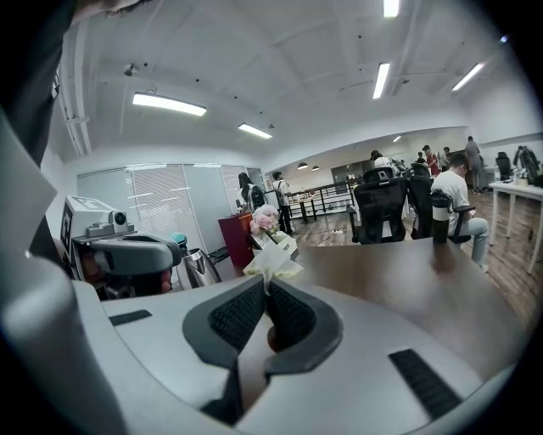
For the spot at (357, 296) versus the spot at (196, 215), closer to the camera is the spot at (357, 296).
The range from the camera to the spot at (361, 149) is 3.8 m.
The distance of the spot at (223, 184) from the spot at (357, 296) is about 3.7 m.
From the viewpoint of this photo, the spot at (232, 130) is 3.6 m away.
